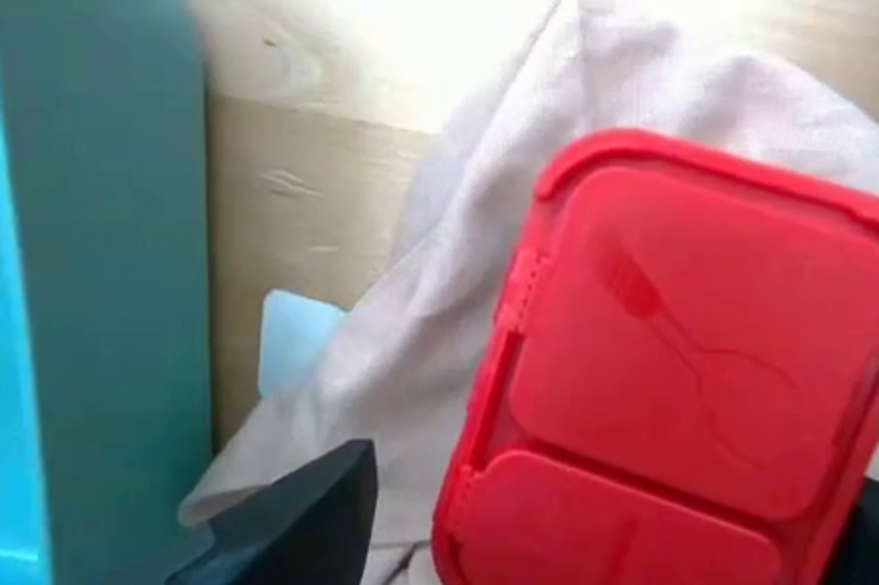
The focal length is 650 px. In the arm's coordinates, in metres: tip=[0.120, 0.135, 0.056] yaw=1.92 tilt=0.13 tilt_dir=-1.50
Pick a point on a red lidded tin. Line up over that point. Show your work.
Red lidded tin: at (683, 405)
Going straight down, the gripper lands at: (577, 467)
Offset right in the picture ≈ 0.013 m
Offset up in the picture ≈ 0.022 m
Picture right, in the arm's axes = (cos(yaw), sin(yaw)) = (cos(1.92), sin(1.92)) = (-0.342, 0.940)
Picture up, in the arm's axes = (-sin(yaw), cos(yaw)) = (-0.940, -0.342)
Move = offset right × picture right + offset up × picture up = 0.013 × (-0.342, 0.940) + 0.022 × (-0.940, -0.342) = (-0.025, 0.005) m
New position = tip + move = (0.120, 0.135) + (-0.025, 0.005) = (0.095, 0.140) m
Length of the move = √((-0.025)² + 0.005²) = 0.025 m
Already lined up (within 0.02 m)? 0.025 ≥ 0.02, so no
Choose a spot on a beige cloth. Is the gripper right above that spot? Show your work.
Beige cloth: at (475, 236)
Going straight down, the gripper lands at: (577, 467)
Offset right in the picture ≈ -0.027 m
Offset up in the picture ≈ 0.031 m
Picture right, in the arm's axes = (cos(yaw), sin(yaw)) = (cos(1.92), sin(1.92)) = (-0.342, 0.940)
Picture up, in the arm's axes = (-sin(yaw), cos(yaw)) = (-0.940, -0.342)
Move = offset right × picture right + offset up × picture up = -0.027 × (-0.342, 0.940) + 0.031 × (-0.940, -0.342) = (-0.020, -0.036) m
New position = tip + move = (0.120, 0.135) + (-0.020, -0.036) = (0.100, 0.099) m
Length of the move = √((-0.020)² + (-0.036)²) = 0.041 m
Lined up (within 0.02 m)? 0.041 ≥ 0.02, so no
